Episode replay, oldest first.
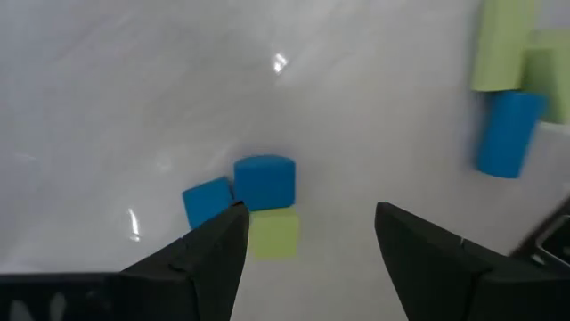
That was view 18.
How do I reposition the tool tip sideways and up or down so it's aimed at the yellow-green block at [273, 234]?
left by 0.019 meters, then down by 0.047 meters

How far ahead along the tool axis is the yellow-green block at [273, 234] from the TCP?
0.057 meters

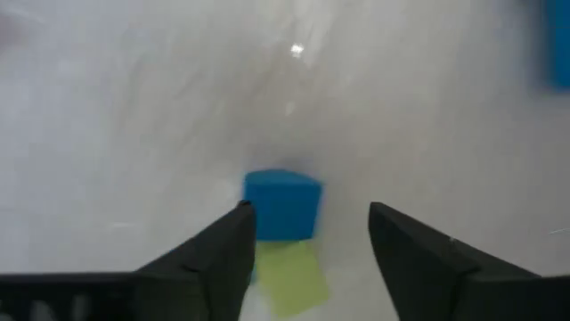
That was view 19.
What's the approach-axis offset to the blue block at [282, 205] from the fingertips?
0.014 meters

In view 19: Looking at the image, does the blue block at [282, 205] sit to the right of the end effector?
no

